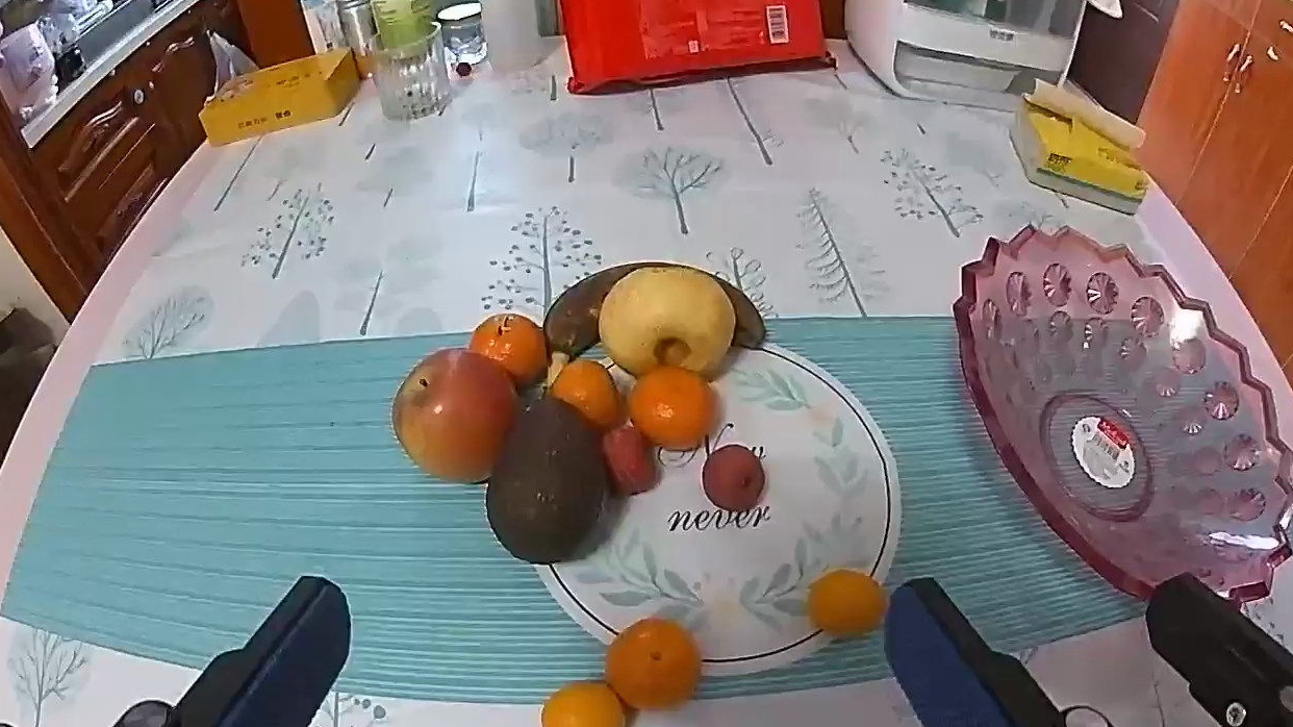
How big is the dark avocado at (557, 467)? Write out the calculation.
Physical size ≈ 7.4 cm
Endpoints: (519, 557), (581, 414)
Size in the image = sqrt((581 - 519)^2 + (557 - 414)^2) = 156 px
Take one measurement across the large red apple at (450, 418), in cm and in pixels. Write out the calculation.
Physical size ≈ 6.4 cm
Endpoints: (427, 471), (478, 355)
Size in the image = sqrt((478 - 427)^2 + (471 - 355)^2) = 127 px
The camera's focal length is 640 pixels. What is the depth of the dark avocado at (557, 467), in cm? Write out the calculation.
Depth = focal length * physical size / size in the image = 640 * 7.4 / 156 = 30.4 cm
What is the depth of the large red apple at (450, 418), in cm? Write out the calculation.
Depth = focal length * physical size / size in the image = 640 * 6.4 / 127 = 32.3 cm
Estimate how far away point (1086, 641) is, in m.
0.254
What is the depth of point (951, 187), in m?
0.482
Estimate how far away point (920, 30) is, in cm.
50.1
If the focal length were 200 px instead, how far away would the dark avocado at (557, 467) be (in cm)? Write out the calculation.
Depth = focal length * physical size / size in the image = 200 * 7.4 / 156 = 9.5 cm
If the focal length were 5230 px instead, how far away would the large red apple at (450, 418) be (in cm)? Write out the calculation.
Depth = focal length * physical size / size in the image = 5230 * 6.4 / 127 = 263.6 cm
